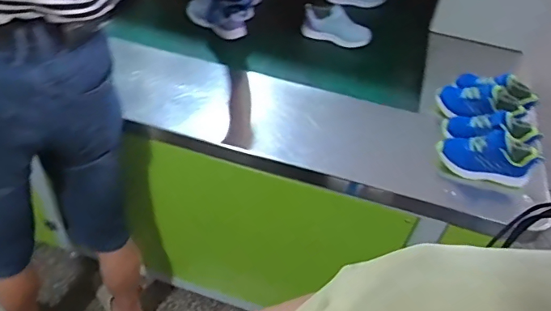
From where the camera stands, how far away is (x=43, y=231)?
4.550ft

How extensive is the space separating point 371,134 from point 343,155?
86 millimetres

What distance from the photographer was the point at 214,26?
1215mm

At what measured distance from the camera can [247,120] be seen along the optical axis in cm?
98.2

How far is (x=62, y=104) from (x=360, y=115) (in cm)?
56.2

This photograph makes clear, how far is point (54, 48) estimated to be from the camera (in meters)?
0.70

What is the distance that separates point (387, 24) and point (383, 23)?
0.037 ft

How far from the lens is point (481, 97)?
0.96 metres

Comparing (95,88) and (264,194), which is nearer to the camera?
(95,88)

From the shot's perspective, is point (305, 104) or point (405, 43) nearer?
point (305, 104)

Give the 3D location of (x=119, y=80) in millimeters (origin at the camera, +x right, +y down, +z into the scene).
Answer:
(-337, -162, 1016)

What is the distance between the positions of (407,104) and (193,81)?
0.49 metres

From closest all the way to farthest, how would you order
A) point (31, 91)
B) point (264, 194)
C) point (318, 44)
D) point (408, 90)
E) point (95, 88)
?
1. point (31, 91)
2. point (95, 88)
3. point (264, 194)
4. point (408, 90)
5. point (318, 44)

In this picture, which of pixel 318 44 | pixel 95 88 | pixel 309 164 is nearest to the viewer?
pixel 95 88

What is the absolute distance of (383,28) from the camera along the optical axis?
124.3 cm

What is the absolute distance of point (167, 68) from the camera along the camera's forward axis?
41.58 inches

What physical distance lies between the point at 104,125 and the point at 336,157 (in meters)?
0.43

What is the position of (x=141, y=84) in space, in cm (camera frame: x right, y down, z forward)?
(-28.7, -15.2, 101.4)

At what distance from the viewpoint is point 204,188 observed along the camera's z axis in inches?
40.86

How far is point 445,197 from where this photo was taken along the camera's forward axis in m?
0.86

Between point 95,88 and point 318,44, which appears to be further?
point 318,44

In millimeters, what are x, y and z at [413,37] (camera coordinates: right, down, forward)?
(354, -303, 1230)
